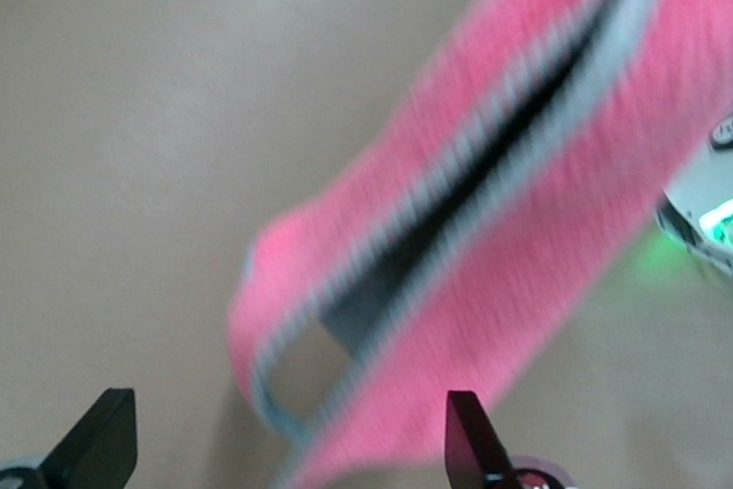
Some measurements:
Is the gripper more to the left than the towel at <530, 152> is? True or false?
True.
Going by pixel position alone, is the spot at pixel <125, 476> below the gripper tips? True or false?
True.
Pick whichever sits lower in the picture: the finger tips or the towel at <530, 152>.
The finger tips.
